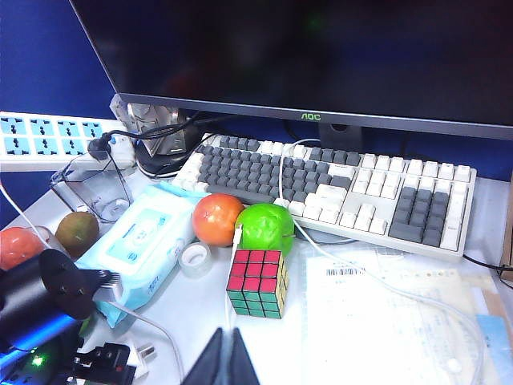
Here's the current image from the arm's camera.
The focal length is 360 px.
Which way and how far, horizontally and vertically, to line the fingers up with the monitor seen at (412, 66)?
right by 5.6 inches; up by 0.1 inches

Which way should the end effector shift to line up with the green apple seen at (268, 224), left or right?
right

Determine the axial distance between the fingertips and the monitor seen at (412, 66).
11.4 inches

Quick check: fingertips to the green apple seen at (268, 224), along the approach axis, how far?
12.0 inches

